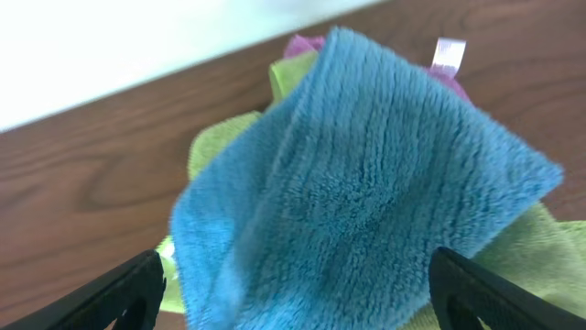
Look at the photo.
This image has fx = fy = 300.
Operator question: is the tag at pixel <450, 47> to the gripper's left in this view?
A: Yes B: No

B

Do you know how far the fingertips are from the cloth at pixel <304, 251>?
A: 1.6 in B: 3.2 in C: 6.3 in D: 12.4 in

A

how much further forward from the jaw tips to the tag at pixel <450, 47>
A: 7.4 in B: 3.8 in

A

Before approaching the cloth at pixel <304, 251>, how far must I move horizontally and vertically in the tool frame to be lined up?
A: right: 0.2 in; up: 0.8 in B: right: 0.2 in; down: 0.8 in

B

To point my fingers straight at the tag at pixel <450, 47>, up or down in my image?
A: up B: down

A

